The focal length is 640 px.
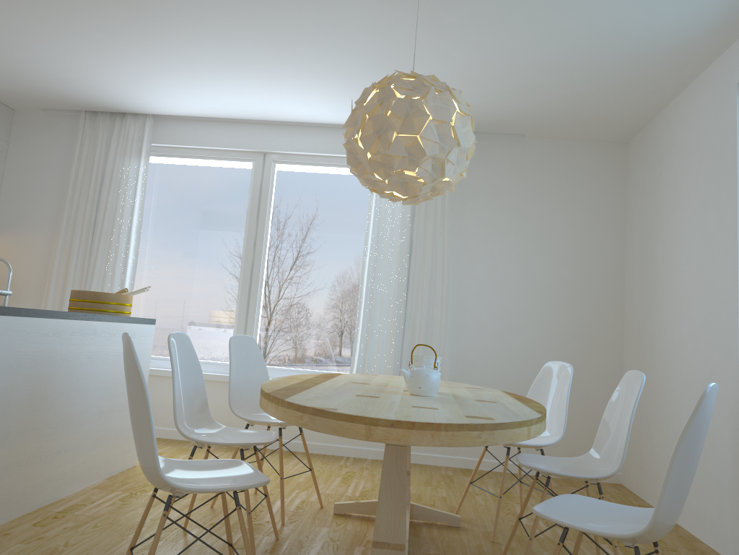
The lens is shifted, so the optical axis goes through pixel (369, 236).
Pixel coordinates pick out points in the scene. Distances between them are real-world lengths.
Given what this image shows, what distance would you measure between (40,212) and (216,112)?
5.97ft

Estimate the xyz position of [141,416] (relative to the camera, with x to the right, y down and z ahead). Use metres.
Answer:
(-0.67, 0.53, 1.88)

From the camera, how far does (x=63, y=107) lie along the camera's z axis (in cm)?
558

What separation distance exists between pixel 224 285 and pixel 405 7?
2983 millimetres

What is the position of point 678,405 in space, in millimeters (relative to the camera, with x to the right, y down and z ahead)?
(1898, 1032, 3929)

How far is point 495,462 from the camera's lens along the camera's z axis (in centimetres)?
497

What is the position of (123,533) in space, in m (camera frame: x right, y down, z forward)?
(-1.09, 1.32, 2.84)

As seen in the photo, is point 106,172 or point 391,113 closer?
point 391,113

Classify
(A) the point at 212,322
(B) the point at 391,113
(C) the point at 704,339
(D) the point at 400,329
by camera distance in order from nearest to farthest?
(B) the point at 391,113 < (C) the point at 704,339 < (D) the point at 400,329 < (A) the point at 212,322

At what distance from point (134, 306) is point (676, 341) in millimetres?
4221

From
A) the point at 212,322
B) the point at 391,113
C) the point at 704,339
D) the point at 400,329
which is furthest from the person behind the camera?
the point at 212,322

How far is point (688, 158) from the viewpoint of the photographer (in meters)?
4.04

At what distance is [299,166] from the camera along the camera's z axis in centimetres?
559

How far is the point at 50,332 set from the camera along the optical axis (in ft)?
10.1

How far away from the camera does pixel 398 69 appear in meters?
4.21

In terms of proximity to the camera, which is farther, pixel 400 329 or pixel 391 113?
pixel 400 329

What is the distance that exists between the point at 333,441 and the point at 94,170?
308 cm

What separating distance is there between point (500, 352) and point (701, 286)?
176 cm

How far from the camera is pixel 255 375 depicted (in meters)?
3.72

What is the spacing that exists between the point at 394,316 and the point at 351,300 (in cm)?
45

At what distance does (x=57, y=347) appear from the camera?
316cm

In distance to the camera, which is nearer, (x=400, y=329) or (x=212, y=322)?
(x=400, y=329)

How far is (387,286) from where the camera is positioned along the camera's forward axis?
5167 millimetres
